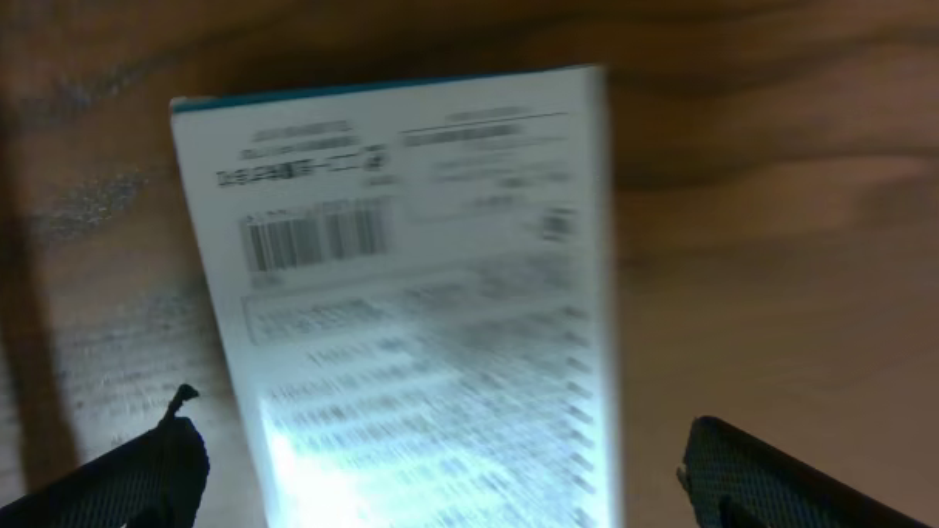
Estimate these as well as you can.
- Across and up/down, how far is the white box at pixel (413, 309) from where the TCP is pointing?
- Slide 0.2 inches left and 1.0 inches up.
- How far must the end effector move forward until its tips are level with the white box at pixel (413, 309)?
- 0.5 inches or so.
